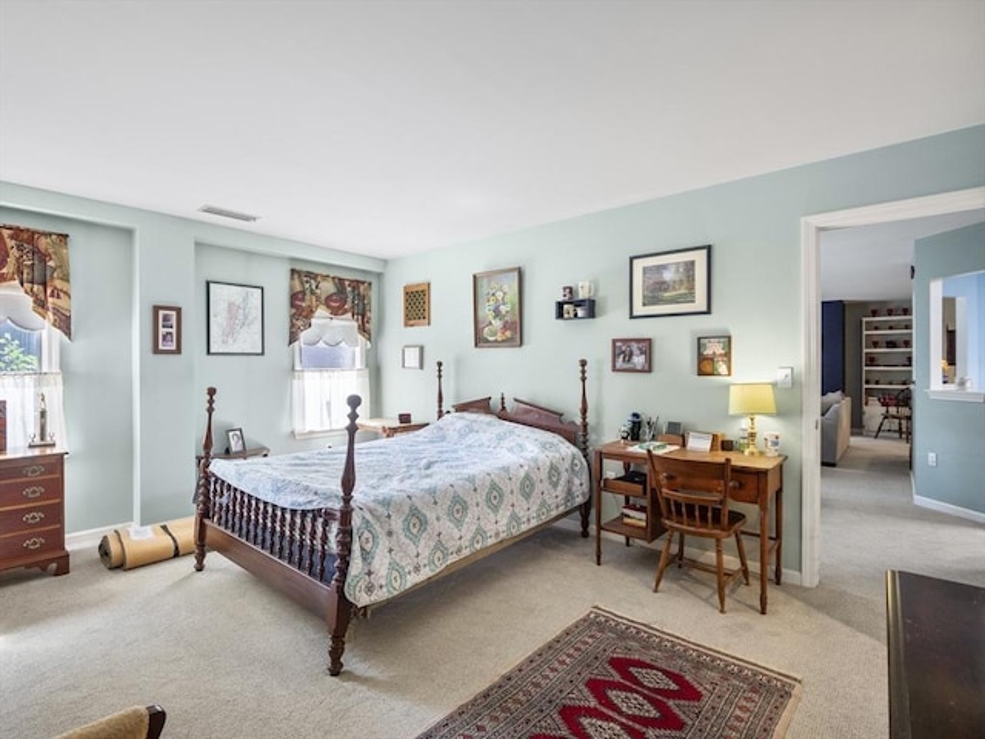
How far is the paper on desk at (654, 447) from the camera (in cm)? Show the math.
Edge pixels: (630, 445), (677, 449)
Real size ~ 33.0 cm
Size in the image = sqrt((677 - 630)**2 + (449 - 445)**2) = 47 px
Focal length ~ 520 px
Depth = focal length * real size / size in the image = 520 * 33.0 / 47 = 365.1 cm
